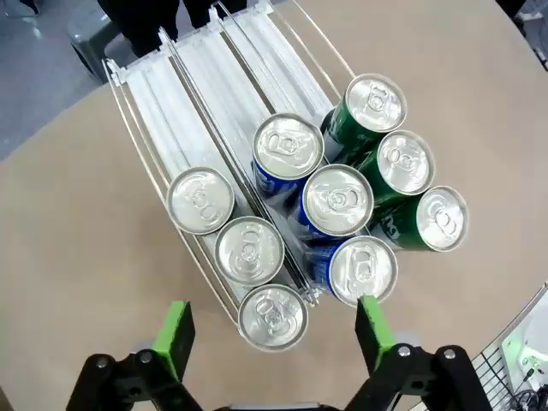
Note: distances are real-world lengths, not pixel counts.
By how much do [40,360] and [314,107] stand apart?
0.518 metres

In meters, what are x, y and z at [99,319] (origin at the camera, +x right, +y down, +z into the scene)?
(-0.220, 0.140, 0.325)

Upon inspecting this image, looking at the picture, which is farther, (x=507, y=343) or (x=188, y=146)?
(x=507, y=343)

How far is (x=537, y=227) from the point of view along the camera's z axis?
37.5 cm

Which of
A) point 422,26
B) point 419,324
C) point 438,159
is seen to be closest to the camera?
point 419,324

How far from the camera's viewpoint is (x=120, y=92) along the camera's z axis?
0.358 meters

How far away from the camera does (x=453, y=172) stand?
1.224 ft

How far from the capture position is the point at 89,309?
326mm

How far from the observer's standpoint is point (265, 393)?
32.7 cm

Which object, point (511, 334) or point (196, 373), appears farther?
point (511, 334)

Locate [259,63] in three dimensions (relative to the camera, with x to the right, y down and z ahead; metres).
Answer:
(-0.020, -0.186, 0.368)

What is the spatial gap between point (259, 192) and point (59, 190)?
272 mm

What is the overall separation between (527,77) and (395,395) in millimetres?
640

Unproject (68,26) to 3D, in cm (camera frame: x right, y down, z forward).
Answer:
(-82.5, -72.0, 86.9)

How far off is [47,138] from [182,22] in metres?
1.190

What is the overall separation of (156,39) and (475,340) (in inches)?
34.25

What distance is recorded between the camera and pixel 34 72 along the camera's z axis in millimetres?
1251

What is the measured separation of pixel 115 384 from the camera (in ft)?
0.273

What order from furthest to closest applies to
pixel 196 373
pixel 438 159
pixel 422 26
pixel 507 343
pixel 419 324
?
pixel 507 343 → pixel 422 26 → pixel 438 159 → pixel 419 324 → pixel 196 373

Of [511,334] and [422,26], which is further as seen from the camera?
[511,334]

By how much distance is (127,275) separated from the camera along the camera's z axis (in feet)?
1.099

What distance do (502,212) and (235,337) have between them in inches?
16.17

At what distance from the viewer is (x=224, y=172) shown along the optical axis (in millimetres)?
349
